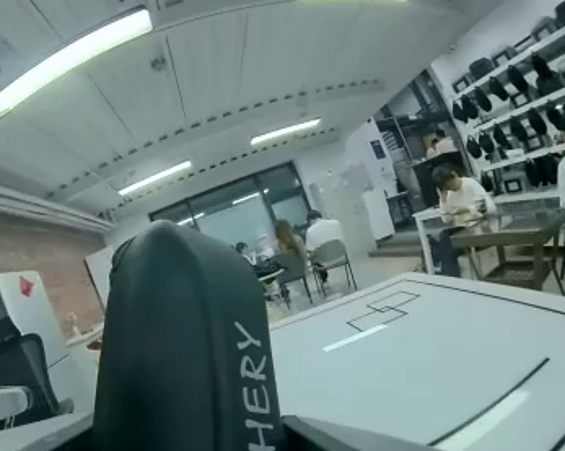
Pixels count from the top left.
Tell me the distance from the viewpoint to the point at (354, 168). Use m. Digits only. 5.548
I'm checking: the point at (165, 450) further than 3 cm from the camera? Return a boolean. true
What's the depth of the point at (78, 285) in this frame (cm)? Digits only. 274.0
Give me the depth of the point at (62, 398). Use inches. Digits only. 40.7
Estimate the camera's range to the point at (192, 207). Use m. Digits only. 4.666
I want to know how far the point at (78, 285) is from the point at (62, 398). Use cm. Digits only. 224.8
